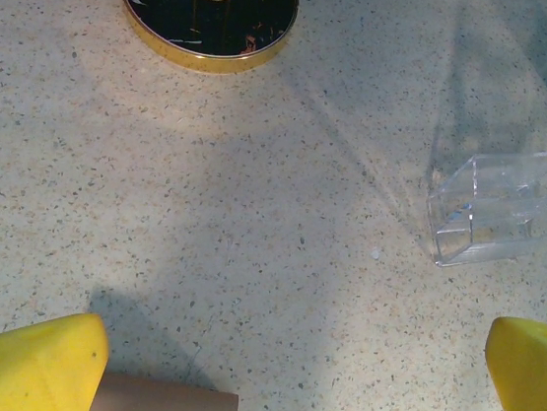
I'd like the distance from the camera to pixel x=521, y=128. Answer in cm.
It's about 39.3cm away.

whether pixel x=544, y=271 is farther from the viewer than pixel x=170, y=211
Write 1 for yes and 0 for no.
1

For pixel x=37, y=179 and pixel x=312, y=58, which is farther from the camera?
pixel x=312, y=58

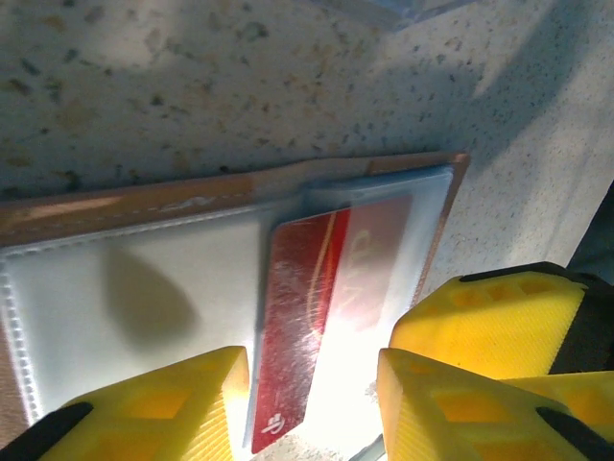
I'd like the distance from the camera to the card holder at pixel x=134, y=288. Answer in cm.
It's about 7.3cm away.

whether pixel x=18, y=155 is farther from the viewer than pixel x=412, y=251
Write 1 for yes and 0 for no.
0

For pixel x=366, y=212 and pixel x=417, y=219, which is farther from the camera?
pixel x=417, y=219

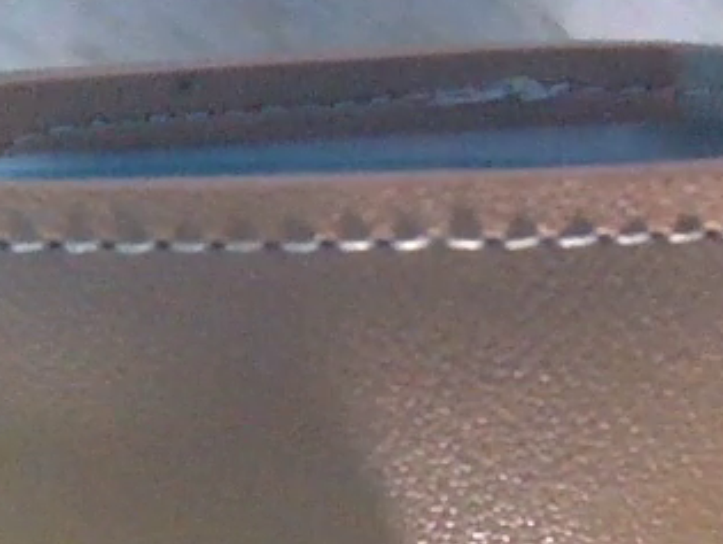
I'd like the distance from the camera to the card holder at pixel x=411, y=501. Answer in cm.
It's about 6.0cm away.

For pixel x=148, y=44 and pixel x=83, y=134, which is farther from the camera?
pixel x=148, y=44

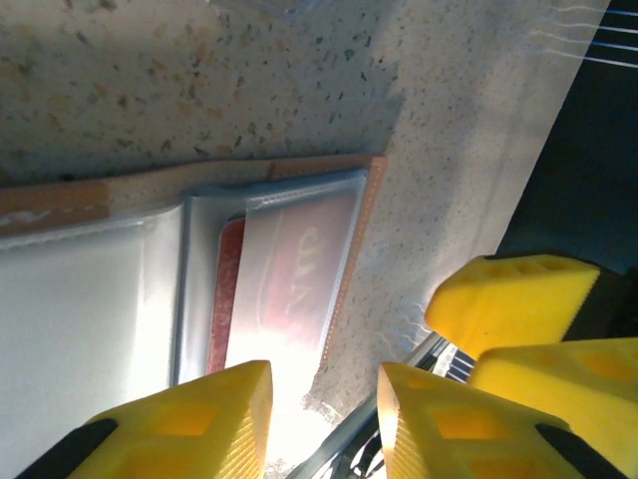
I'd like the distance from the camera to pixel x=441, y=138. Answer in cm.
It's about 19.9cm away.

For pixel x=555, y=24 and the red card at pixel x=289, y=269, which is farther from the camera?
pixel x=555, y=24

